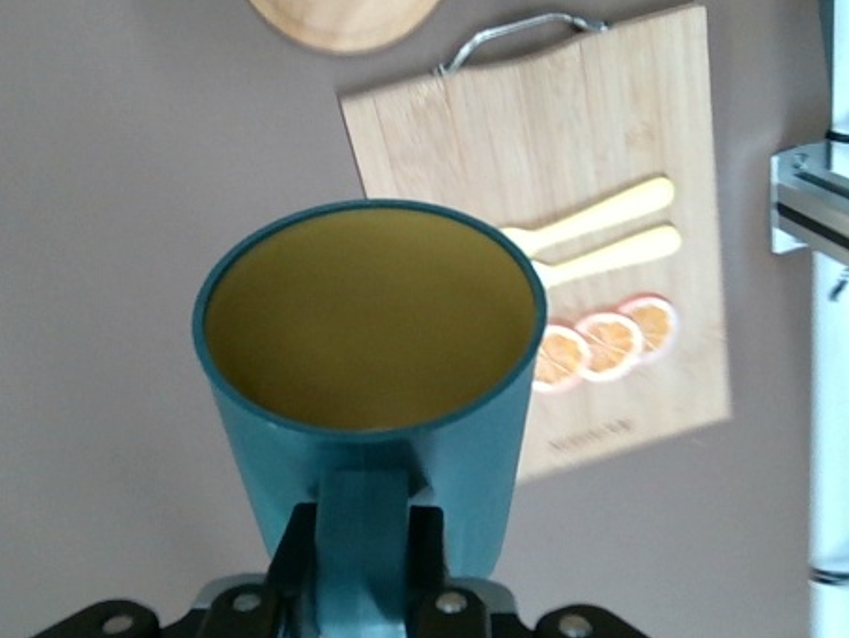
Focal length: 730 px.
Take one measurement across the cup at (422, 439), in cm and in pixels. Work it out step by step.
True size ≈ 6.8 cm
Opposite edges: (251, 499), (526, 403)
Size in the image = sqrt((526 - 251)^2 + (499 - 403)^2) = 291 px
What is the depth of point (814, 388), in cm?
62.0
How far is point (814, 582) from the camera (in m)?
0.730
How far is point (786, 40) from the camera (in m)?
0.486
